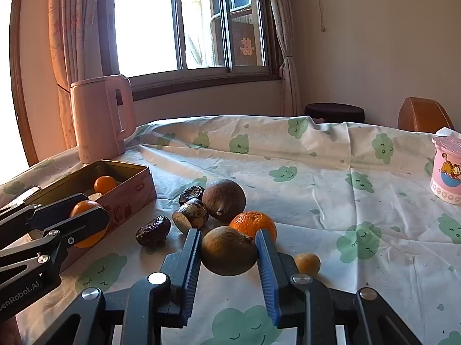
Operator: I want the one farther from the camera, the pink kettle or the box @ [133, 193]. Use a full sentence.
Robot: Between the box @ [133, 193] and the pink kettle, the one that lies farther from the camera is the pink kettle.
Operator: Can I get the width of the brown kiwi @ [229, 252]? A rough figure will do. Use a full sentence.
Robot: A grasp on the brown kiwi @ [229, 252] requires a jaw opening of about 28 millimeters.
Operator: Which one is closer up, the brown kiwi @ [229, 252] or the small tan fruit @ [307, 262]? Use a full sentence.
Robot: Of the brown kiwi @ [229, 252] and the small tan fruit @ [307, 262], the camera is closer to the brown kiwi.
